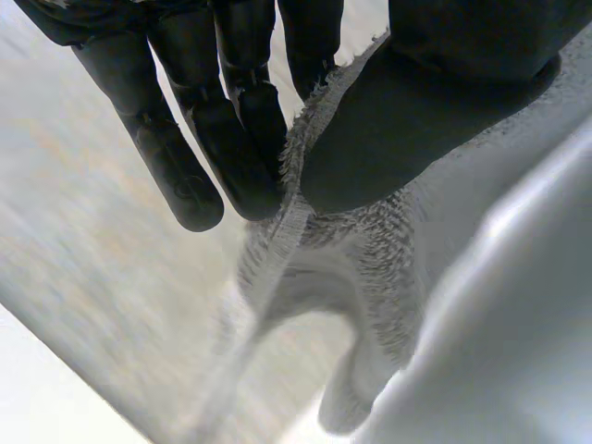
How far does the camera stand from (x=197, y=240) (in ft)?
1.901

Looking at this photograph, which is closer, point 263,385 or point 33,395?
point 33,395

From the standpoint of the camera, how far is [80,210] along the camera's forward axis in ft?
1.870

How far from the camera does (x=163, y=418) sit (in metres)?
0.559

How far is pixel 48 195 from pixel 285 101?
40.7 cm

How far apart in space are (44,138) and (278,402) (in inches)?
22.11

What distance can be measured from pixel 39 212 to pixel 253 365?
41.6cm

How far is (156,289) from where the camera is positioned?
0.571 m

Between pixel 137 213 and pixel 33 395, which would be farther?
pixel 137 213

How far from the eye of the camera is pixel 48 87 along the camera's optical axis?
1.897ft

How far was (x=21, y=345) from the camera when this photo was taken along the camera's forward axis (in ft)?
1.698

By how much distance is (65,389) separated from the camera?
1.669 feet

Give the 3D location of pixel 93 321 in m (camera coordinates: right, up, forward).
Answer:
(-0.316, -0.150, 0.561)

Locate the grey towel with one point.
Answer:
(370, 251)

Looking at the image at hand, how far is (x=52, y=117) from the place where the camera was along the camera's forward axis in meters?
0.575

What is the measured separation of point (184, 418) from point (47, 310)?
27.1cm

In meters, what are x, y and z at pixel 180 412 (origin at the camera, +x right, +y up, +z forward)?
(-0.181, -0.292, 0.562)

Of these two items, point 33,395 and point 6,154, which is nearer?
point 33,395
